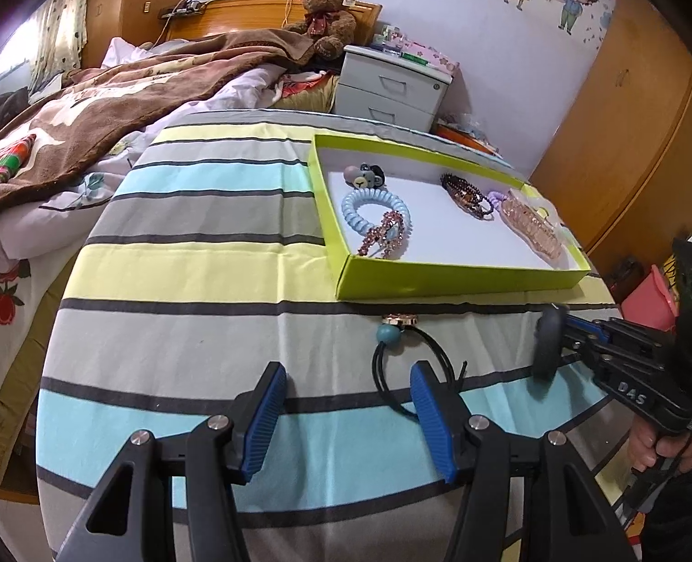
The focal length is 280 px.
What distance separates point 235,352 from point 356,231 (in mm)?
113

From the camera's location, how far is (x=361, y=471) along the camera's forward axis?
0.333 feet

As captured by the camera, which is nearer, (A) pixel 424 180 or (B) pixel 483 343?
(B) pixel 483 343

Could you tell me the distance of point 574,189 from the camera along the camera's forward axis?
2.485 ft

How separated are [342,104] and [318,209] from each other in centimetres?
97.6

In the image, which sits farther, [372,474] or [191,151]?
[191,151]

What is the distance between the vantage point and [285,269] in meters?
0.160

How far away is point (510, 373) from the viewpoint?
5.96 inches

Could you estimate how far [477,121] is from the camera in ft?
3.754

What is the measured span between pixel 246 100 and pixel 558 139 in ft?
4.482

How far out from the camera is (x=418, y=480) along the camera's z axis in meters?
0.103

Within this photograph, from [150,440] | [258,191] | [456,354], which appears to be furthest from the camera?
[258,191]

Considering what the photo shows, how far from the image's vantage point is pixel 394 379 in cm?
13.4

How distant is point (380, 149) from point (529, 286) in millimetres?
179

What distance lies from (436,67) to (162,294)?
50.26 inches

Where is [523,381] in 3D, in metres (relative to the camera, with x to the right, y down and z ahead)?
(0.117, 0.065, 0.150)

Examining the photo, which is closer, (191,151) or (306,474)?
(306,474)

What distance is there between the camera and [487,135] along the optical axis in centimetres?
118.5

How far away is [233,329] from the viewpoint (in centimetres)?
13.0

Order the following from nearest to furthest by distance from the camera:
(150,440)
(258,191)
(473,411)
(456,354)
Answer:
(150,440), (473,411), (456,354), (258,191)

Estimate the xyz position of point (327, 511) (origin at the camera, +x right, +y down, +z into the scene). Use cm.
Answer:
(-0.8, 9.5, 8.7)

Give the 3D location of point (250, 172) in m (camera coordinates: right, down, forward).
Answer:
(-0.081, -0.093, 0.216)

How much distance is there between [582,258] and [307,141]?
0.324 meters
